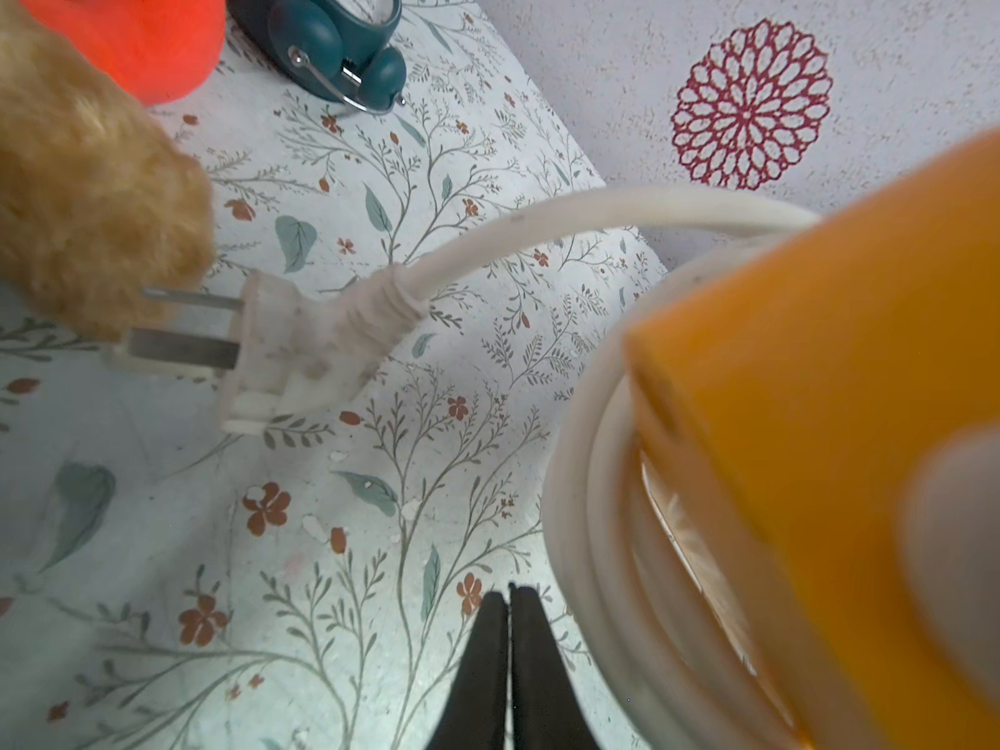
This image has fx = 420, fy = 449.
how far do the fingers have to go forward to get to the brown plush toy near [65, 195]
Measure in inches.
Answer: 2.1 in from the fingertips.
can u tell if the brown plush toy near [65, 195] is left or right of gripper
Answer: That's left.
